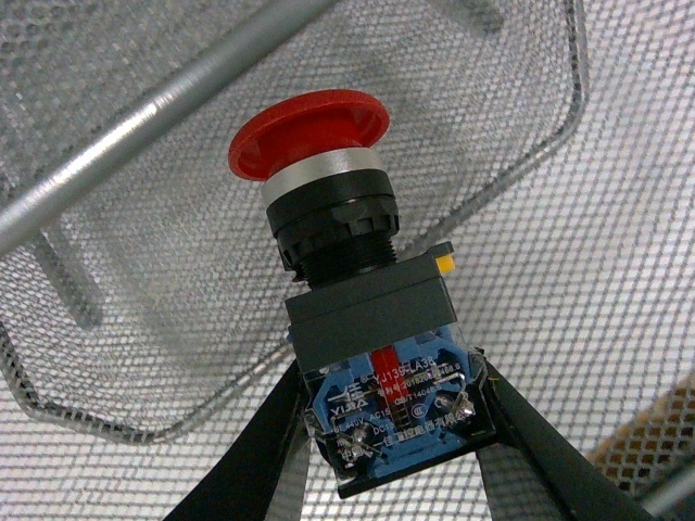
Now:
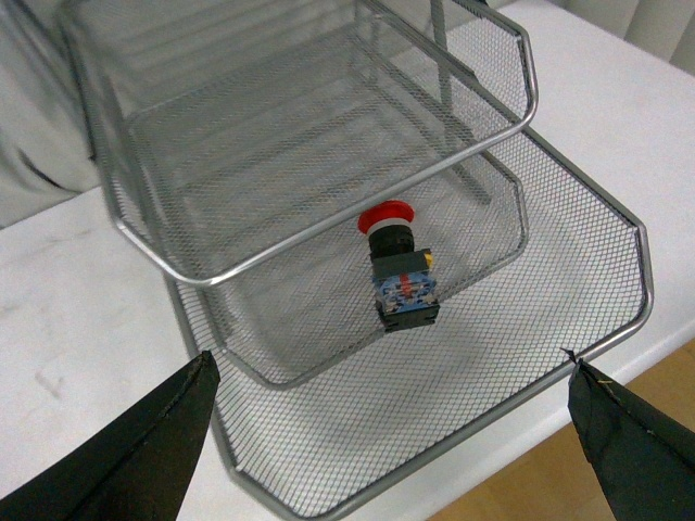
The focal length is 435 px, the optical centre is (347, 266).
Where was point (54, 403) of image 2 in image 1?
out of view
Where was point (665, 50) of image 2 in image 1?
out of view
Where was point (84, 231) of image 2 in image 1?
out of view
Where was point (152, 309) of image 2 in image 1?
out of view
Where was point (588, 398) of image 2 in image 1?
on the gripper
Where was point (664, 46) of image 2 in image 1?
out of view
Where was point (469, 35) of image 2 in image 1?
out of view
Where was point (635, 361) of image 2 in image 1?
out of view
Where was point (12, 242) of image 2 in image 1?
out of view
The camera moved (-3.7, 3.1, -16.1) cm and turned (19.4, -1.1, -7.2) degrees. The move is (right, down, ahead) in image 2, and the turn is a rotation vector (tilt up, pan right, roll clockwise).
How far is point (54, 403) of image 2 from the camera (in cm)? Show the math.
In image 1: out of view, so can't triangulate
Estimated depth ≈ 37.6 cm
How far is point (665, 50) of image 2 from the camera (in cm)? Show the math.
In image 1: out of view, so can't triangulate
Estimated depth ≈ 56.3 cm
